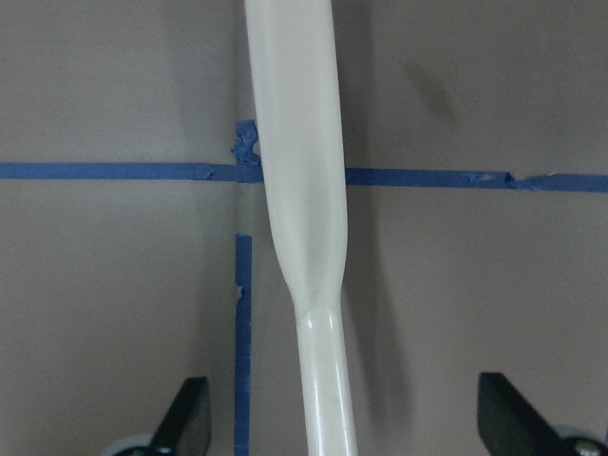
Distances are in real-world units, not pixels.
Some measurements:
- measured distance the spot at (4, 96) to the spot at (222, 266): 160 mm.
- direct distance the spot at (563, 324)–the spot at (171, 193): 247 mm.
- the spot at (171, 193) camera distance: 260 mm.
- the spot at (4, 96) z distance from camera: 253 mm.
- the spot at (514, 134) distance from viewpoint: 241 mm.
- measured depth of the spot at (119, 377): 290 mm.
